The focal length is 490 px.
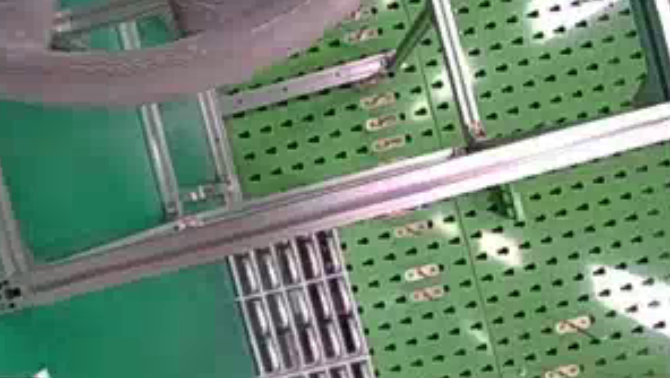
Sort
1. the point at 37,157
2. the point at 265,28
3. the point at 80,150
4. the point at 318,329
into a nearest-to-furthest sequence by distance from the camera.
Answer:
the point at 265,28, the point at 37,157, the point at 80,150, the point at 318,329

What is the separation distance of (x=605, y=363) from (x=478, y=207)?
460 mm

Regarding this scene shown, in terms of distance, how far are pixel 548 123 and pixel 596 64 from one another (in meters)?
0.17

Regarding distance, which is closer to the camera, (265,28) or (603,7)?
(265,28)

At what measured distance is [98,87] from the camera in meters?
0.16

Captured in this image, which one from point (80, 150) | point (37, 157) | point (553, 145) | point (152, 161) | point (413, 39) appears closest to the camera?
point (553, 145)

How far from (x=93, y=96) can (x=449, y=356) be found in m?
1.12

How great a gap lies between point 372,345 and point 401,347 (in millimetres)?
67

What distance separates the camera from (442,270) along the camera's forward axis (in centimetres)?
113.7

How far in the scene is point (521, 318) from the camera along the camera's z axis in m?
1.15

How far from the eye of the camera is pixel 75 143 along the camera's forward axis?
454 millimetres

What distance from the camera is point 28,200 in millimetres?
348

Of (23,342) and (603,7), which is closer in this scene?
(23,342)

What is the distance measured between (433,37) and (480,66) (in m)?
0.13

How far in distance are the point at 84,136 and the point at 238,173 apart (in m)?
0.63

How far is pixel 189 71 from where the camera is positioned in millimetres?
162

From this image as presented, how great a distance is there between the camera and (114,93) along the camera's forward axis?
162mm

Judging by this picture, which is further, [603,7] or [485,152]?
[603,7]

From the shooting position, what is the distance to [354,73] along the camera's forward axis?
1075 millimetres

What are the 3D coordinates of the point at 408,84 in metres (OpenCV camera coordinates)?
(0.164, -0.236, 1.117)

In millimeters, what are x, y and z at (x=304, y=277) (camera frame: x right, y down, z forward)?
(-62, 173, 964)

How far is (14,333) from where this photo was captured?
0.29 meters

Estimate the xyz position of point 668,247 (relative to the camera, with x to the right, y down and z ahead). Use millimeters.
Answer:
(755, 133, 1160)
